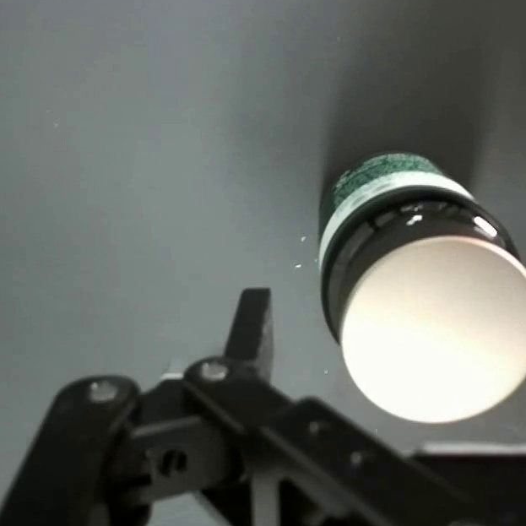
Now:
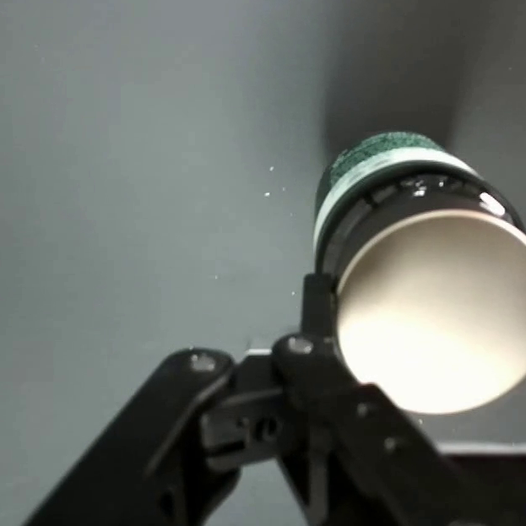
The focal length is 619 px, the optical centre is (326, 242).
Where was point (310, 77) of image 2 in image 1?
[317, 111]
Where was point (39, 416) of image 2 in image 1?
hidden
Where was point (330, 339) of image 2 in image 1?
on the gripper
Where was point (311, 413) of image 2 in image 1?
on the gripper
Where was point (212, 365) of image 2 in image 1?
on the gripper
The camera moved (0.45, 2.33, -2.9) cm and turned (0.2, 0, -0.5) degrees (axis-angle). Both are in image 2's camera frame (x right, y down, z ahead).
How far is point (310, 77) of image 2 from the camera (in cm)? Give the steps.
In image 1: (317, 111)
Lens distortion: small
With the camera's turn undone = (317, 111) rotated by (-0.2, 0, 0.5) degrees = (318, 113)
Parallax in y = 113 - 77 = 36 px
Pixels from centre = 113 - 242 = -129 px
Depth = (focal length * move down - pixels from centre * move ahead) / parallax = (619 * 2.33 - (-129) * (-2.9)) / 36 = (1442.27 - 374.1) / 36 = 1068.17 / 36 = 29.7 cm
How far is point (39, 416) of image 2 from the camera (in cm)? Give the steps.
In image 1: hidden, so can't triangulate
Depth by eye ~ 34.6 cm
